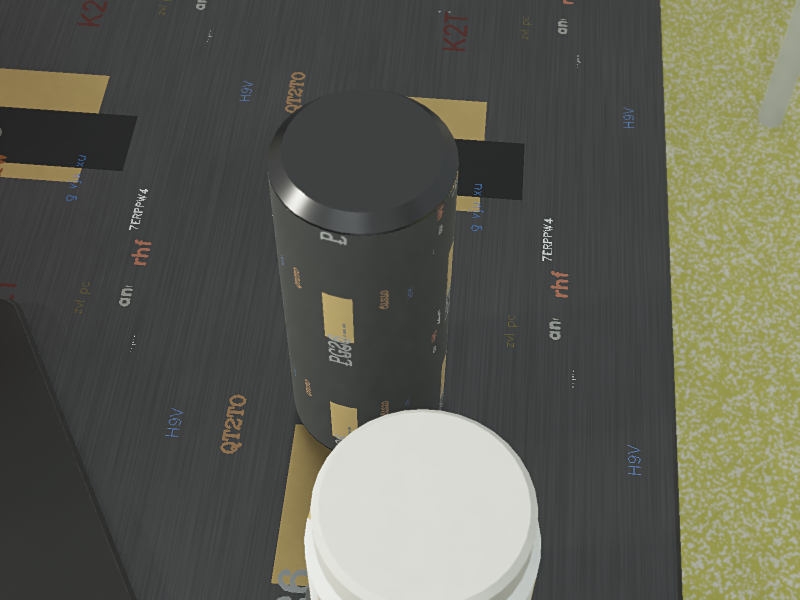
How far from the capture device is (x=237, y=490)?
0.44 meters

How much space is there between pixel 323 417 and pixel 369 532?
11.8 centimetres

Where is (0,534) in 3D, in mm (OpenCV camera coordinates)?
(-131, 77, 425)

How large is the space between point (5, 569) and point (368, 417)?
0.416 feet

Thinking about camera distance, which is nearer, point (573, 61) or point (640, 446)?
point (640, 446)

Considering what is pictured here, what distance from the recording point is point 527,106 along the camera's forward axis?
0.55m

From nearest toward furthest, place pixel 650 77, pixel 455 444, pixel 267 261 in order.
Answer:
pixel 455 444
pixel 267 261
pixel 650 77

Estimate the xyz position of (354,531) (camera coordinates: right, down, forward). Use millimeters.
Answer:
(-11, 57, 317)

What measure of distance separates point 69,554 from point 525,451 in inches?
6.20

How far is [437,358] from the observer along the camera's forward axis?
0.42 meters

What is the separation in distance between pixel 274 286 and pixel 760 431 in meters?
0.84

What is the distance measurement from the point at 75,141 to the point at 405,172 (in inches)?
9.08

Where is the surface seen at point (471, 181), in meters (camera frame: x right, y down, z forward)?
(0.029, -0.048, 0.524)

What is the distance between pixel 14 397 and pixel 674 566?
0.23 m

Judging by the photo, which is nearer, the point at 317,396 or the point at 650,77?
the point at 317,396

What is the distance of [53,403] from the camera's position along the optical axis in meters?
0.45

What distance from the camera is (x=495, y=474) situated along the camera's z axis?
326 mm

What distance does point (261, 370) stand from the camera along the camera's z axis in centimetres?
47.2

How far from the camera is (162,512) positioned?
1.441ft

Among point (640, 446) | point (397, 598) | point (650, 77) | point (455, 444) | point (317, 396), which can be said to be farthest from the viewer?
point (650, 77)

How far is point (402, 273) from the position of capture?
36.2cm

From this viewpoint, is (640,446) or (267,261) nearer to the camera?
(640,446)

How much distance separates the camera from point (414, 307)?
0.38 m
